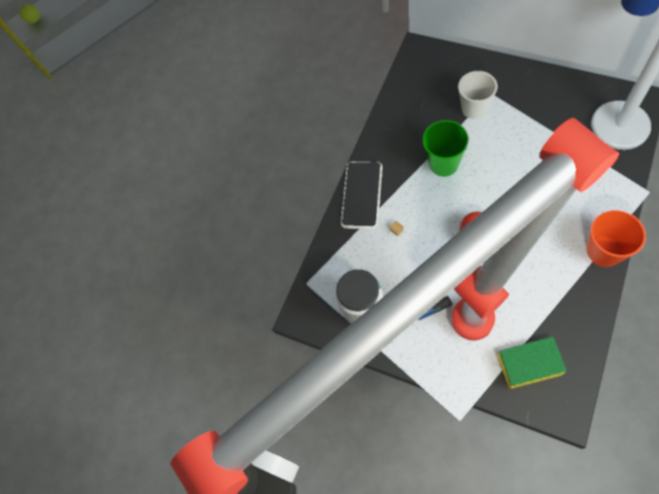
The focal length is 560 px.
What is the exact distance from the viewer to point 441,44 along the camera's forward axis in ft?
4.257

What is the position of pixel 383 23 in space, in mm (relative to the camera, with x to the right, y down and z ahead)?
(234, -966, 2406)

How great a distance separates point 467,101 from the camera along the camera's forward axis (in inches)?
44.98

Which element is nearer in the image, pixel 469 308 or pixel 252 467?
pixel 252 467

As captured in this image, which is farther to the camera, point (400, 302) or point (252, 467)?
point (252, 467)

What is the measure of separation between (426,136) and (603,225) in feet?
1.234

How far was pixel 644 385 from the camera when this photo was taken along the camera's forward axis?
1685mm

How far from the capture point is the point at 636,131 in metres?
1.120

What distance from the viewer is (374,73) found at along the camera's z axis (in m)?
2.307

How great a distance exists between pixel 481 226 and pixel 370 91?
1.765 meters

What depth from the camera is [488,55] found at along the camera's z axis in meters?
1.266

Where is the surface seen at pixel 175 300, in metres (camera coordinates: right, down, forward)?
(-0.551, 0.190, 2.038)

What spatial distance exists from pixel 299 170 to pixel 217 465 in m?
1.659

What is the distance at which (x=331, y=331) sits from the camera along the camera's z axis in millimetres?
1067

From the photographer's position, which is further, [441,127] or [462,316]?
[441,127]

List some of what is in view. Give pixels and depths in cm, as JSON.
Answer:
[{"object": "cup", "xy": [445, 145], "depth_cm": 116.2}, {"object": "phone", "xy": [361, 195], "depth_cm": 116.2}]

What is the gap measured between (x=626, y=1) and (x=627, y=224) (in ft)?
1.333

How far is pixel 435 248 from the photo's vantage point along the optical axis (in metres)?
1.100
